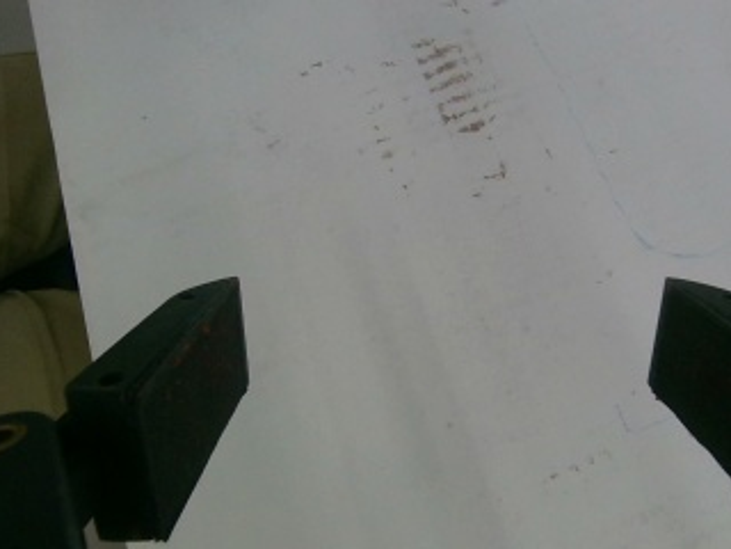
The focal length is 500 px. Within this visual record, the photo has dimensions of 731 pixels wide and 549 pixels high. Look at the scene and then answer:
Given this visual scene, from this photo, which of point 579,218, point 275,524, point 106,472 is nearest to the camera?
point 106,472

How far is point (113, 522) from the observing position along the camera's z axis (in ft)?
0.23

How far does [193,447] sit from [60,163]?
283 mm

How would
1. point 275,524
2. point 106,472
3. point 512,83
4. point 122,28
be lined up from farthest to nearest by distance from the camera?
point 122,28
point 512,83
point 275,524
point 106,472

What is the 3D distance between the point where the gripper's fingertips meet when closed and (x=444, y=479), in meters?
0.16

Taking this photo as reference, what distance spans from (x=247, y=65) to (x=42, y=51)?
128 mm

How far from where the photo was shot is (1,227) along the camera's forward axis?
0.43 meters

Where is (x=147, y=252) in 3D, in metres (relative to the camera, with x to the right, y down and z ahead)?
(-0.119, -0.012, 0.283)

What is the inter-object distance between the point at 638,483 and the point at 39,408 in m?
0.37

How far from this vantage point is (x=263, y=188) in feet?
0.95

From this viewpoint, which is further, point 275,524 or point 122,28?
point 122,28

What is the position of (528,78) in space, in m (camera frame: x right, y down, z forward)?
(0.102, -0.121, 0.301)

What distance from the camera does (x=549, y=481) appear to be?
238 mm

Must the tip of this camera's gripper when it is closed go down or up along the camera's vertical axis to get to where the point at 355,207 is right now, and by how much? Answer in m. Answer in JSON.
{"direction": "up", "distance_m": 0.045}

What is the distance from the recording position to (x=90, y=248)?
28.5 centimetres

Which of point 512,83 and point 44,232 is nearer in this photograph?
point 512,83

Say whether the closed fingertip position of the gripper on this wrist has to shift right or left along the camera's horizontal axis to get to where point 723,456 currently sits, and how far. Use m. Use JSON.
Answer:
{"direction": "right", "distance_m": 0.041}

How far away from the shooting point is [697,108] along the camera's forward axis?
0.29 m

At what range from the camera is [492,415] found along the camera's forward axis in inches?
9.79

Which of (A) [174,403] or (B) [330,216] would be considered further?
(B) [330,216]

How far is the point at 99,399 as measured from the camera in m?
0.06

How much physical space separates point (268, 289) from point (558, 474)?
177mm

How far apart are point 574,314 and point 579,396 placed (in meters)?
0.04

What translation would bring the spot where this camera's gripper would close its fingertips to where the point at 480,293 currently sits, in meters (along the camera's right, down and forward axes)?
(0.046, 0.004, 0.155)

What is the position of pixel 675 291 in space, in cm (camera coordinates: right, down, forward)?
(5.6, 0.3, 8.5)

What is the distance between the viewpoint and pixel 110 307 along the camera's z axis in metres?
0.28

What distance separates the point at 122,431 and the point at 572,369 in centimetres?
23.5
